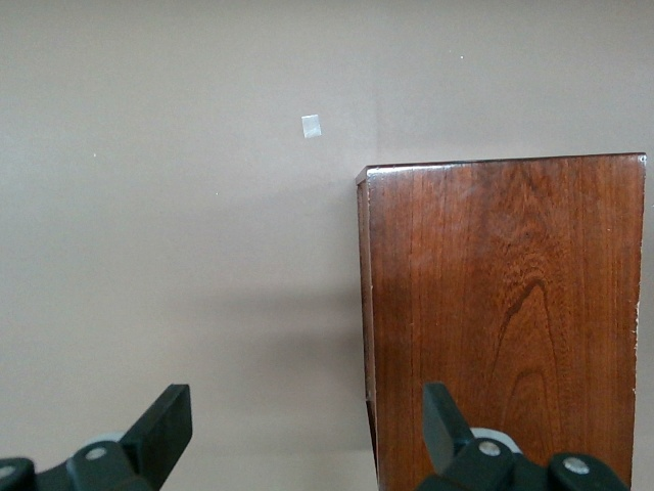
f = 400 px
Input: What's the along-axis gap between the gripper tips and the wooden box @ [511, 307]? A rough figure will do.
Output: 21 cm or so.
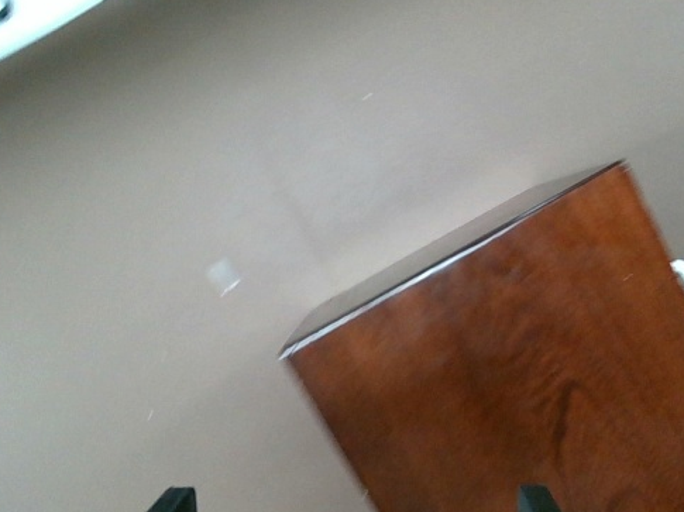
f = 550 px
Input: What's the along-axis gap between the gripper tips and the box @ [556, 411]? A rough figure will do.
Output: 20 cm or so.
